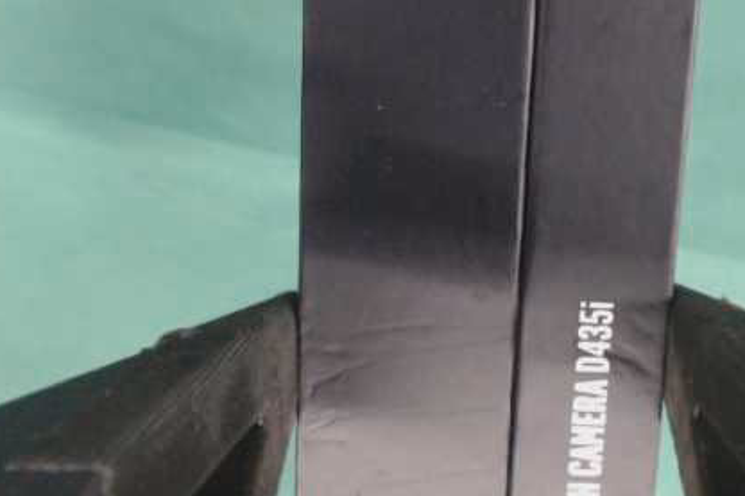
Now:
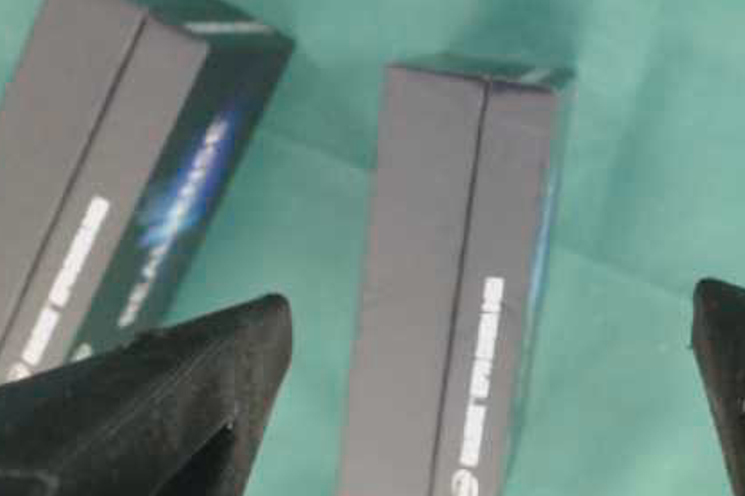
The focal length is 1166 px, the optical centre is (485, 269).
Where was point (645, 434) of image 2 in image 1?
hidden
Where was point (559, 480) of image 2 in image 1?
hidden
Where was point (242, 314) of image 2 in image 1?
on the gripper
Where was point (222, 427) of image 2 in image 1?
on the gripper
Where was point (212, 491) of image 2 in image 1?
on the gripper
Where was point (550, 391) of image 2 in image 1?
hidden
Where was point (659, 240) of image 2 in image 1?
hidden
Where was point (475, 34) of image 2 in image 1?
out of view
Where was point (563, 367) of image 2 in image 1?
hidden
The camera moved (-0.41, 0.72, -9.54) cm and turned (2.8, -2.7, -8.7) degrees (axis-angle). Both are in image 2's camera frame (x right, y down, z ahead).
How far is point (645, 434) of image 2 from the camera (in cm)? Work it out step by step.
Same point in image 1: hidden, so can't triangulate
Estimated depth ≈ 44.6 cm
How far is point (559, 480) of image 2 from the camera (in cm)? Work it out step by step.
Same point in image 1: hidden, so can't triangulate
Estimated depth ≈ 45.4 cm
